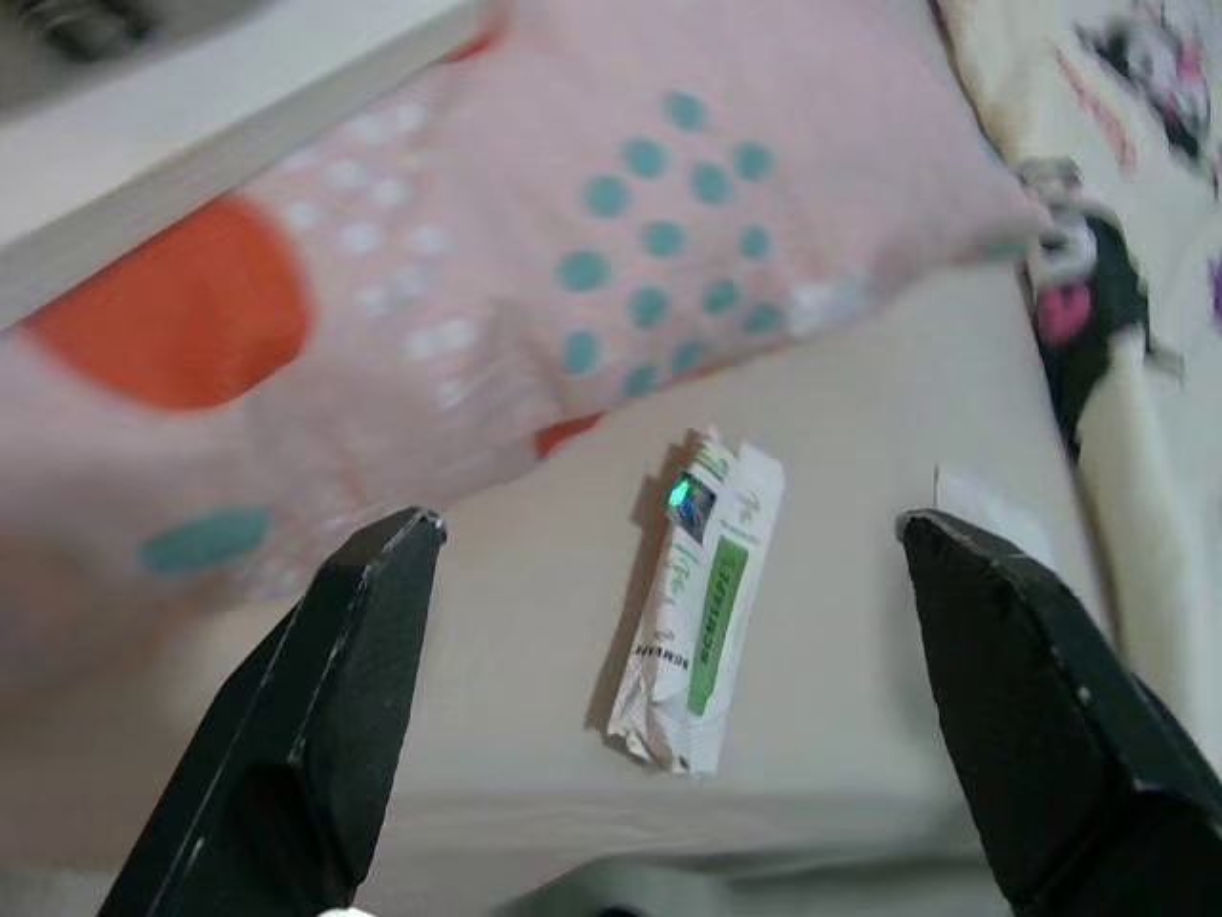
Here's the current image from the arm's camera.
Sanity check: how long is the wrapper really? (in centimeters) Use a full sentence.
The longest side of the wrapper is approximately 15.7 cm.

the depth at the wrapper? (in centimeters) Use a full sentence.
The distance from the camera to the wrapper is 33.5 cm.

